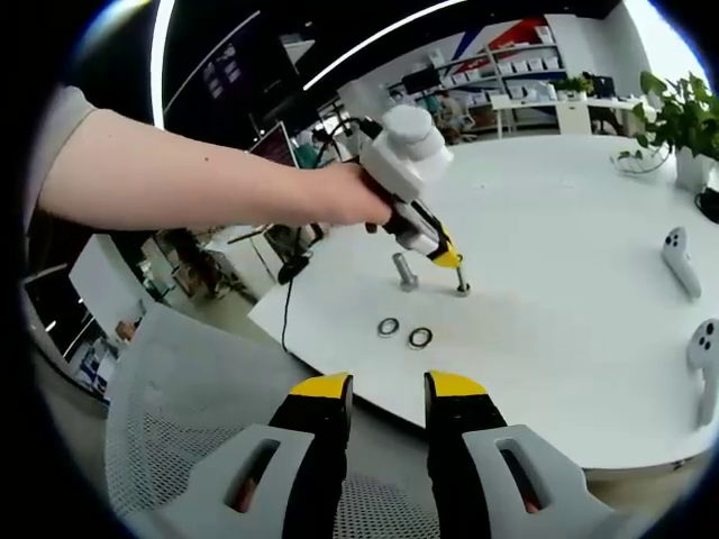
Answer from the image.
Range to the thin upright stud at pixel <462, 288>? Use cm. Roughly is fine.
Estimated at 34 cm.
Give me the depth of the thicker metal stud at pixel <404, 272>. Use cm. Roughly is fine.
Roughly 39 cm.
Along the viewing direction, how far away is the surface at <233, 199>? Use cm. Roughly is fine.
Around 16 cm.
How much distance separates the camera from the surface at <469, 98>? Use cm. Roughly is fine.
The camera is 378 cm from the surface at <469, 98>.
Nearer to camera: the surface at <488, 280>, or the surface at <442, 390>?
The surface at <442, 390> is closer to the camera.
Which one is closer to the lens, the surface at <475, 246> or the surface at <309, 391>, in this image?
Going with the surface at <309, 391>.
